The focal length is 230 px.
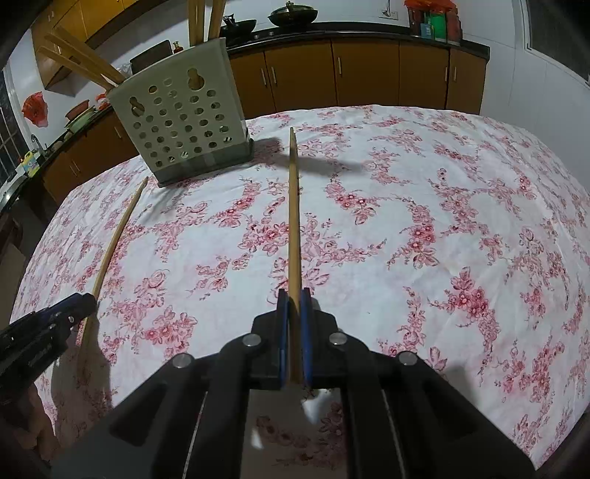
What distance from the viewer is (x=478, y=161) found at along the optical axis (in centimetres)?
19.8

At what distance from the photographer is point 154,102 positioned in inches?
6.47

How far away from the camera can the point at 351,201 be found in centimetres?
17.8

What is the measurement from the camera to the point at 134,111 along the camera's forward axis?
16.3cm

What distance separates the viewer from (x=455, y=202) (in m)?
0.161

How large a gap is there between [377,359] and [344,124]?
0.943 ft

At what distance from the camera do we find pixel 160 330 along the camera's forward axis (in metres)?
0.130

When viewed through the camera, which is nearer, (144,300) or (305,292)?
(305,292)

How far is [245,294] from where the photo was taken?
14.0 centimetres

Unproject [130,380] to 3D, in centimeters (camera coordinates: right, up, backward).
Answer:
(-11.5, -9.9, -10.6)

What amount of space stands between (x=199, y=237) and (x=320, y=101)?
4.396 ft

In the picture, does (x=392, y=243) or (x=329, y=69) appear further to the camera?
(x=329, y=69)

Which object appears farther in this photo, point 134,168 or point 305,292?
point 134,168

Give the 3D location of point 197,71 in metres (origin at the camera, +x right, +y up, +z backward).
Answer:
(-0.088, 0.155, -0.151)

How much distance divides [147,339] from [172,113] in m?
0.208

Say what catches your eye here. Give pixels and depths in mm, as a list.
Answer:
- perforated utensil holder (184,122): 192 mm

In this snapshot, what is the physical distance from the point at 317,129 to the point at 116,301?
297 mm

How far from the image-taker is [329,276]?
14.0cm
